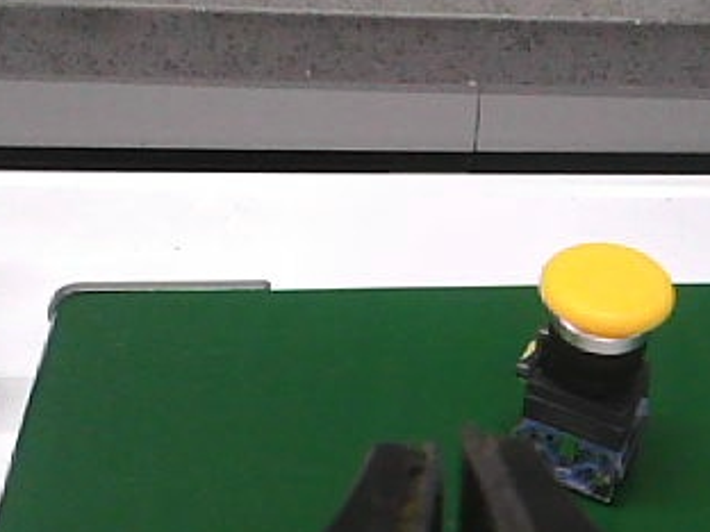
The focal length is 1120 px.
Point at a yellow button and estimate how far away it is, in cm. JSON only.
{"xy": [608, 289], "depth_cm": 31.7}
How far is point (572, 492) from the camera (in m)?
0.353
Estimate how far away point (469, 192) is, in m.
0.604
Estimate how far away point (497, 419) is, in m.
0.376
